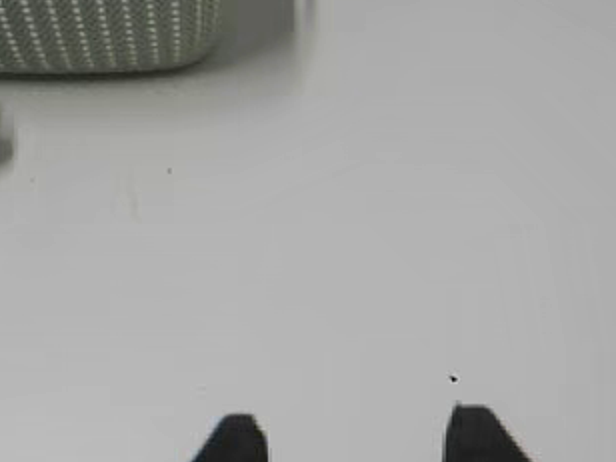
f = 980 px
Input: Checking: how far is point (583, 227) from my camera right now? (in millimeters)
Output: 441 mm.
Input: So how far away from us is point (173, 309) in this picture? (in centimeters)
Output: 41.3 cm.
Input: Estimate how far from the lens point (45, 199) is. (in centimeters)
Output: 45.2 cm.
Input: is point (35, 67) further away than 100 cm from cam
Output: No.
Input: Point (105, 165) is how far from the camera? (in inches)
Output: 18.3 in.
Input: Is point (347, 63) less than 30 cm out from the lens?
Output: No.
